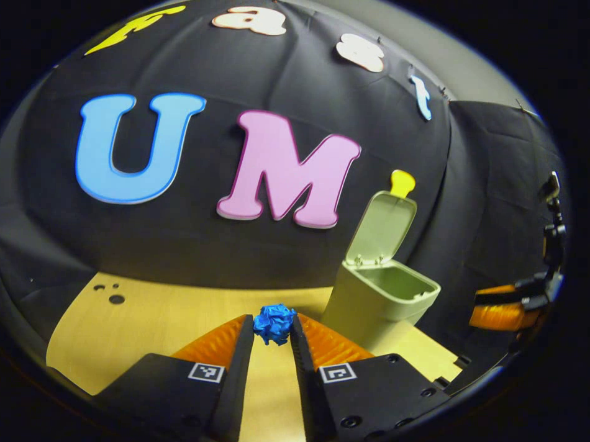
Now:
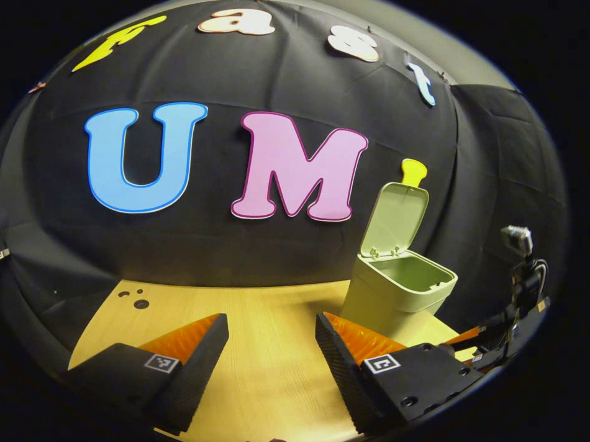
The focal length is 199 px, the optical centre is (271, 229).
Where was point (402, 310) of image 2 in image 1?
[385, 317]
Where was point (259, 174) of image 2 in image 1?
[249, 174]
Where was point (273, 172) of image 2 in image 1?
[264, 172]
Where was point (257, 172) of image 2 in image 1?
[247, 171]
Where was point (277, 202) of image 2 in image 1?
[264, 203]
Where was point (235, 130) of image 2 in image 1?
[230, 127]
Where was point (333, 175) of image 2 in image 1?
[322, 181]
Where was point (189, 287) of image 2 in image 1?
[166, 284]
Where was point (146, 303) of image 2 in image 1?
[122, 299]
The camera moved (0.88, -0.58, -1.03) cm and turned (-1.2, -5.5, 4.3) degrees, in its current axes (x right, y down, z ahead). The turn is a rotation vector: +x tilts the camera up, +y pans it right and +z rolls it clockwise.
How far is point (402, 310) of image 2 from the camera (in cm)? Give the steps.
Same point in image 1: (385, 317)
Lens distortion: too large to triangulate
Depth by eye ≈ 26.0 cm
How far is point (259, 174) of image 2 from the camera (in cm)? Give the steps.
Same point in image 1: (249, 174)
Lens distortion: too large to triangulate
Depth by eye ≈ 46.4 cm
